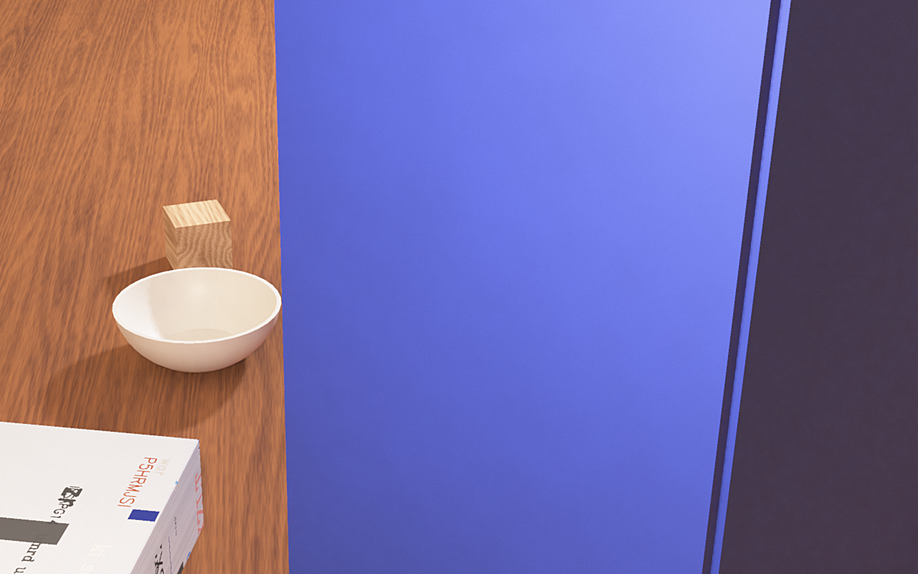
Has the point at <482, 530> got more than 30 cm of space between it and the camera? yes
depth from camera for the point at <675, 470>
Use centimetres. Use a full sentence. In camera coordinates, the point at <675, 470> has a depth of 61.0 cm.
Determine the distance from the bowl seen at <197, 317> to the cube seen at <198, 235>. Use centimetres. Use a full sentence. Taking depth into account, the bowl seen at <197, 317> and the cube seen at <198, 235> are 9.7 cm apart.
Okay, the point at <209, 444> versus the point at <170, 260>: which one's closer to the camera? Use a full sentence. Checking the point at <209, 444> against the point at <170, 260>, the one with less depth is the point at <209, 444>.
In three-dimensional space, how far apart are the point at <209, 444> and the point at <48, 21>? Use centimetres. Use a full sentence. The distance of the point at <209, 444> from the point at <48, 21> is about 99.9 cm.
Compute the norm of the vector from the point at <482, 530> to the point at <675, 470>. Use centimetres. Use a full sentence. As the crow flies, the point at <482, 530> to the point at <675, 470> is 11.5 cm.
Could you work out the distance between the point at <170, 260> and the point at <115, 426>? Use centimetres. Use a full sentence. Going straight from the point at <170, 260> to the point at <115, 426> covers 25.4 cm.
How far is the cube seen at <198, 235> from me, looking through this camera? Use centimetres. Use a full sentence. The cube seen at <198, 235> has a depth from the camera of 123.8 cm.
